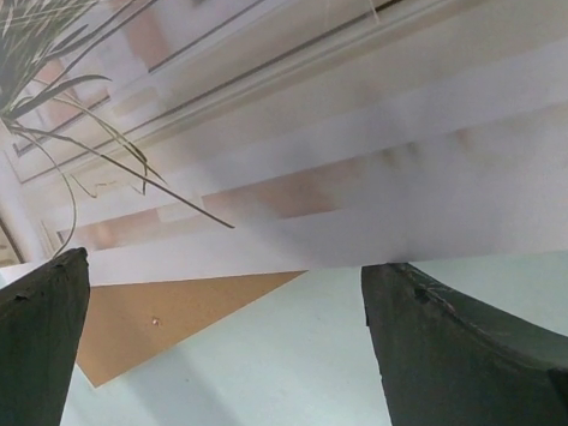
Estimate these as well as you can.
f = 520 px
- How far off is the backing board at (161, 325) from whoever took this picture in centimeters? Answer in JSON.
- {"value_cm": 23.0}
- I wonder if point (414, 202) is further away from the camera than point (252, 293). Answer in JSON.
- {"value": false}
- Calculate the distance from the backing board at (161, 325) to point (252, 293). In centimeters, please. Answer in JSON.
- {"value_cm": 6.6}
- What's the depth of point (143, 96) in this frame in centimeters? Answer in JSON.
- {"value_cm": 16.7}
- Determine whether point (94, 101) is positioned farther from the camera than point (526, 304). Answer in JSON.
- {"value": true}
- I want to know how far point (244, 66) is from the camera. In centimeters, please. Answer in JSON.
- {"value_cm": 14.0}
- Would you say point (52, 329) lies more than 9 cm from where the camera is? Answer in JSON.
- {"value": true}
